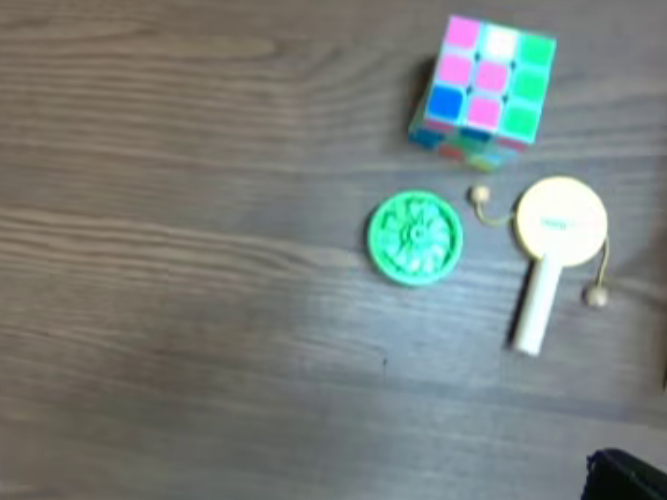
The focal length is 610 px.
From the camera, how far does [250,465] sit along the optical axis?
0.345 m

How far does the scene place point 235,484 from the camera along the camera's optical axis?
344 millimetres

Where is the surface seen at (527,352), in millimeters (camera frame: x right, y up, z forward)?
(107, -58, 347)

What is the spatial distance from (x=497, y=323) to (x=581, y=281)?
54mm

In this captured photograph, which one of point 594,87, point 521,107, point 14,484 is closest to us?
point 521,107

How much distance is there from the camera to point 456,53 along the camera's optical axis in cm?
31.4

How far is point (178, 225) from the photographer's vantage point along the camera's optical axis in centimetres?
36.0

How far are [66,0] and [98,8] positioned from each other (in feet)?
0.072

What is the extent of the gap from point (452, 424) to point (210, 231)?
7.05 inches

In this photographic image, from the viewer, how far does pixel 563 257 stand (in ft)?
1.150

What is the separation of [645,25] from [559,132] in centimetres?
8.5

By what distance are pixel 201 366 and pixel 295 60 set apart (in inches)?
7.58

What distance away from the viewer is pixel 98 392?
34.8 centimetres

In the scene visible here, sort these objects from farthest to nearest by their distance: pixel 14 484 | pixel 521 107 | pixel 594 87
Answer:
1. pixel 594 87
2. pixel 14 484
3. pixel 521 107

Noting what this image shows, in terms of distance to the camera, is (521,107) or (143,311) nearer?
(521,107)

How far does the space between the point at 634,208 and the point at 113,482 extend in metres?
0.342

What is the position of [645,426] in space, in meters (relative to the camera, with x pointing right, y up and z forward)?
(0.174, -0.099, 0.351)

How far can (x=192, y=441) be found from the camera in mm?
346

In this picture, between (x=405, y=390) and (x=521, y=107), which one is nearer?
(x=521, y=107)

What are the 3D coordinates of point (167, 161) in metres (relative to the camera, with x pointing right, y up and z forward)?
(-0.101, 0.053, 0.364)

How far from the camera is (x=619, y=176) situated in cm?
36.7

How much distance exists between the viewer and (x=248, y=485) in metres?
0.344
